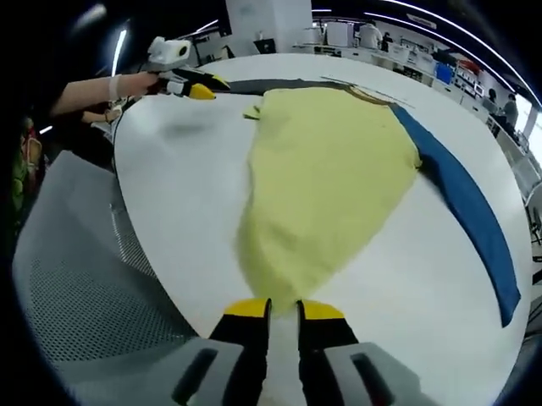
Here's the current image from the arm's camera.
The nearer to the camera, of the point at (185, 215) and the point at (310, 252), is the point at (310, 252).
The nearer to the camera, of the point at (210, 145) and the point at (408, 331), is the point at (408, 331).
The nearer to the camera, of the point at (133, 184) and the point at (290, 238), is the point at (290, 238).
